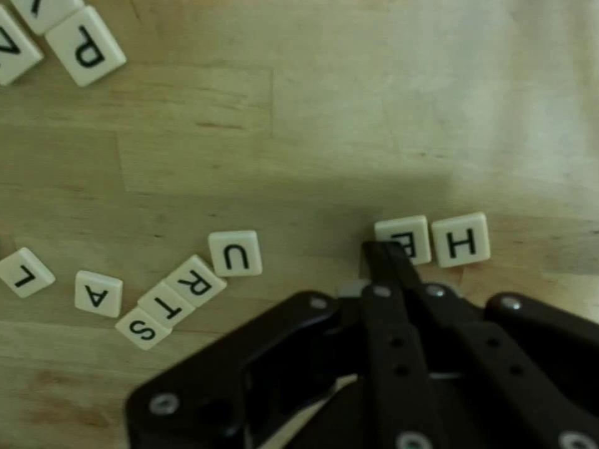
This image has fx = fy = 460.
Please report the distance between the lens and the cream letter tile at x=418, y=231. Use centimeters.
Depth: 16.8 centimeters.
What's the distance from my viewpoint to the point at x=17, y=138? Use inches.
Around 6.5 inches.
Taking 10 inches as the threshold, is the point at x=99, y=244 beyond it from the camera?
no
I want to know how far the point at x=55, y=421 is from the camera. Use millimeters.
Roughly 243 millimeters.
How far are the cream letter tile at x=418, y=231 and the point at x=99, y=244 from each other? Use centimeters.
Estimated: 12.6 centimeters.
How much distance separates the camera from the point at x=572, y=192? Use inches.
Roughly 6.2 inches.
